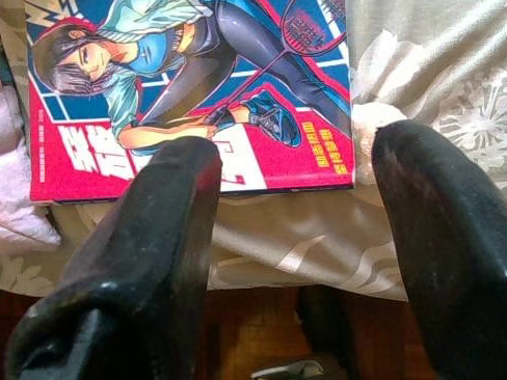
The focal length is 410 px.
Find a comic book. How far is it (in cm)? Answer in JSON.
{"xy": [220, 49], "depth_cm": 26.7}
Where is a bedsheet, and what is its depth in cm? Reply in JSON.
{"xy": [490, 35], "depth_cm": 25.5}
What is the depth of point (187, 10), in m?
0.272
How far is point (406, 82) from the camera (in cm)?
26.2
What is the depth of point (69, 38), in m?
0.286
